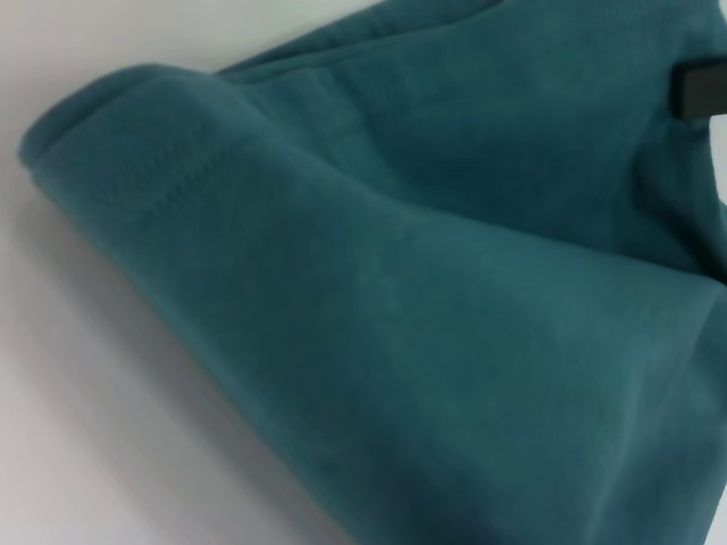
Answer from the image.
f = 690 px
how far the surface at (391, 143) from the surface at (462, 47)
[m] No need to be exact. 0.04 m
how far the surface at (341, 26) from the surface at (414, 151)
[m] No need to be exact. 0.06 m
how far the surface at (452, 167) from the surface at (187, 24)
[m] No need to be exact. 0.09 m
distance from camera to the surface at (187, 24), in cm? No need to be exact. Its depth is about 21 cm.
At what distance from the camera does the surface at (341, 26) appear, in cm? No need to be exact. 24 cm from the camera.
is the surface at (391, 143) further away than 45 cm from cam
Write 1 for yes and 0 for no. 0
